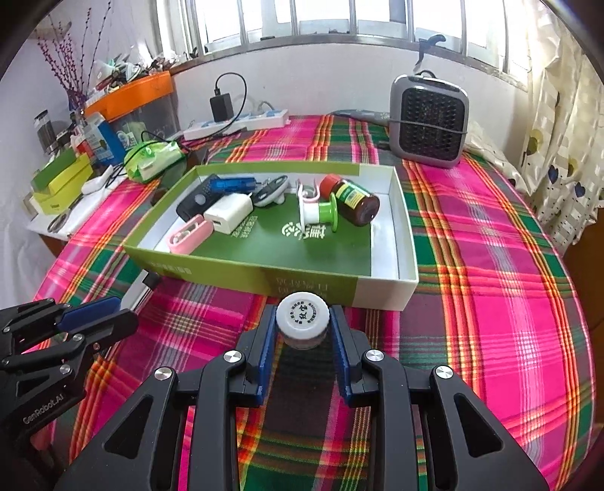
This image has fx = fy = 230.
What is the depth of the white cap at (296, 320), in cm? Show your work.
True size ≈ 2.5 cm
Opposite edges: (276, 322), (329, 317)
Apparent size = sqrt((329 - 276)^2 + (322 - 317)^2) = 53 px
Depth = focal length * true size / apparent size = 230 * 2.5 / 53 = 10.8 cm
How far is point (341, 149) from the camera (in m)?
0.315
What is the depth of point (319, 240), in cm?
19.7
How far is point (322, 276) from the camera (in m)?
0.132
